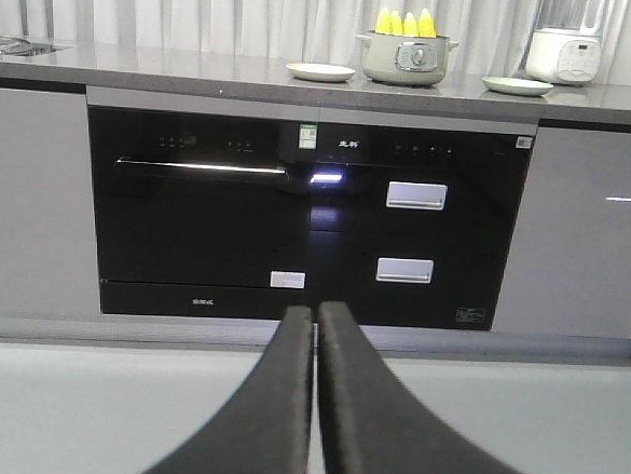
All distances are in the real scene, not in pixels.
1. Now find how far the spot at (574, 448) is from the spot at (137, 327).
Roughly 1.24 m.
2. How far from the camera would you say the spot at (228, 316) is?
Roughly 1.63 m.
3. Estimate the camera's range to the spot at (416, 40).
Roughly 1.41 m.
